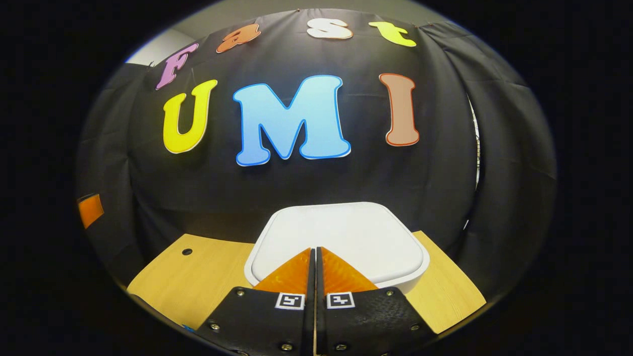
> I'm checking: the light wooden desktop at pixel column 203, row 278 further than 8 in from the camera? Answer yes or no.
yes
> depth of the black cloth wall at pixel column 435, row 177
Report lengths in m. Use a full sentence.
Looking through the camera, the black cloth wall at pixel column 435, row 177 is about 0.490 m away.
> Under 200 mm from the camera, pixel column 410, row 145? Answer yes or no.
no
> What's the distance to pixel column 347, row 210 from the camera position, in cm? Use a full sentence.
Measured from the camera, pixel column 347, row 210 is 26.3 cm away.
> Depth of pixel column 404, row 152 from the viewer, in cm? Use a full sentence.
The camera is separated from pixel column 404, row 152 by 47.1 cm.
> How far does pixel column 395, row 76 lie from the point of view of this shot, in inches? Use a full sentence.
Seen from the camera, pixel column 395, row 76 lies at a depth of 15.5 in.
